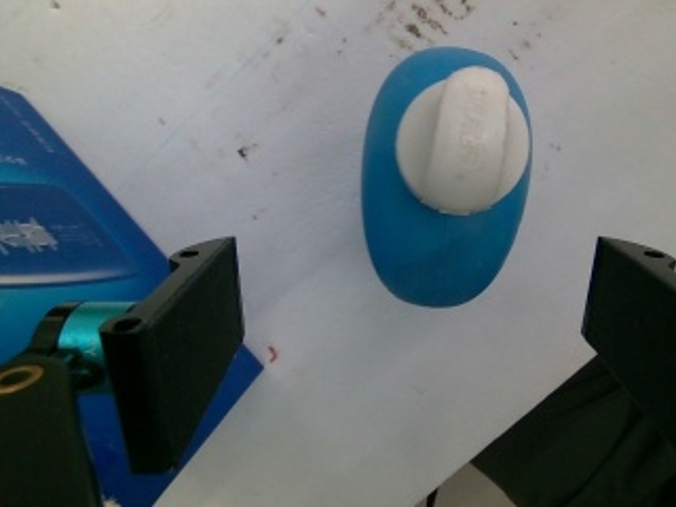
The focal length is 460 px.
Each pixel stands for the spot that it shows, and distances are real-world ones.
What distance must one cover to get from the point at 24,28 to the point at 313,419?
12.77 inches

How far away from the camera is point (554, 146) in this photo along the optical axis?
0.286 m

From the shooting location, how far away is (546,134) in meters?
0.286

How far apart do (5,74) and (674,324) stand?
0.396 meters

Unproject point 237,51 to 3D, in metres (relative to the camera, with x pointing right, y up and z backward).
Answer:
(-0.065, 0.131, -0.304)

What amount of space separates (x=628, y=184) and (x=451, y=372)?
0.170 m

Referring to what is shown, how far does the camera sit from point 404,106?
0.126 metres

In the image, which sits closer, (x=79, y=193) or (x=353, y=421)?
(x=79, y=193)

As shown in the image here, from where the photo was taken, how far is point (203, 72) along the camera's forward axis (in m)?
0.307

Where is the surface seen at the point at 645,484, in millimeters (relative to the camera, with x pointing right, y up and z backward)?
(282, -213, -397)

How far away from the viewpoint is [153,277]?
0.283 metres

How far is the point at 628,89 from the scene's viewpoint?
0.913ft

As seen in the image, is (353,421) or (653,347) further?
(353,421)

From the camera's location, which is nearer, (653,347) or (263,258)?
(653,347)

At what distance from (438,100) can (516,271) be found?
0.217 m

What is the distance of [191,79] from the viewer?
0.309 metres

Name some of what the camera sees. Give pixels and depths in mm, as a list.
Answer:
- cap (463, 140): 101 mm

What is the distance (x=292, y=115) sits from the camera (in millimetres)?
303
